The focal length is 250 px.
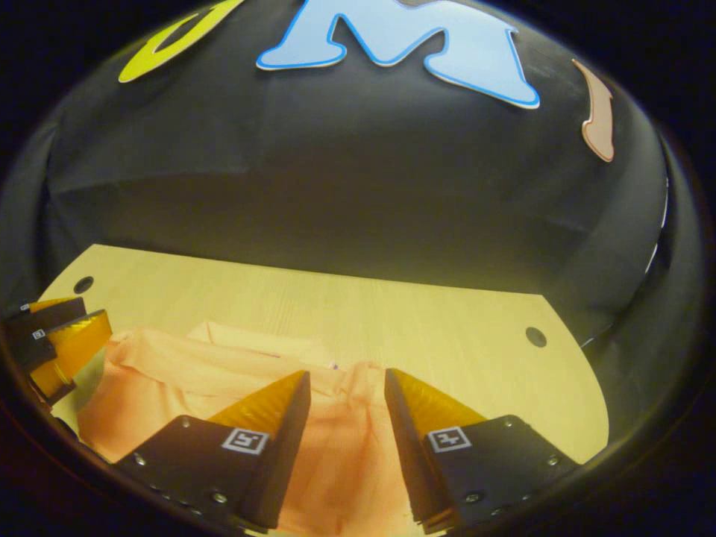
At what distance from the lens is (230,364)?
20.7 centimetres

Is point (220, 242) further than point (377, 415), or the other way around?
point (220, 242)

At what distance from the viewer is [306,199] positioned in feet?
0.965

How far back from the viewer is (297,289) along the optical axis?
0.345 m

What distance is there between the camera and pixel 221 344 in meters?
0.224

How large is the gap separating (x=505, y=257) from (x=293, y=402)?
1.354ft

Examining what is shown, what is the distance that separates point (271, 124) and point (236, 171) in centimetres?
8.4

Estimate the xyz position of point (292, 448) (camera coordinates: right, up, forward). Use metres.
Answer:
(-0.027, -0.087, 0.070)

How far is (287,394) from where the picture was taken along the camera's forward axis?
102mm

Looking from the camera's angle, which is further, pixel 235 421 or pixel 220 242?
pixel 220 242

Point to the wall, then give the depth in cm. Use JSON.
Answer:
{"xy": [347, 187], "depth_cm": 28.5}

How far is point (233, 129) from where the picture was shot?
218mm

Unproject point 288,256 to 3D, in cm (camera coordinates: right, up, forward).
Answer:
(-10.8, 2.1, 36.1)

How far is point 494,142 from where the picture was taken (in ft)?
0.757

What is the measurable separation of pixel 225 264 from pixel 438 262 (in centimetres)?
35.7

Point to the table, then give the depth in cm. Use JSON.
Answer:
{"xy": [465, 335], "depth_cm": 31.8}

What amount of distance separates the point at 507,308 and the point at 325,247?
36.0 cm

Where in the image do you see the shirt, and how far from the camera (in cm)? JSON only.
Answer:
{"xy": [204, 365], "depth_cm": 19.4}

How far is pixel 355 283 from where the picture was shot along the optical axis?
15.03 inches

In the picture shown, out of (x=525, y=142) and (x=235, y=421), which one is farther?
(x=525, y=142)
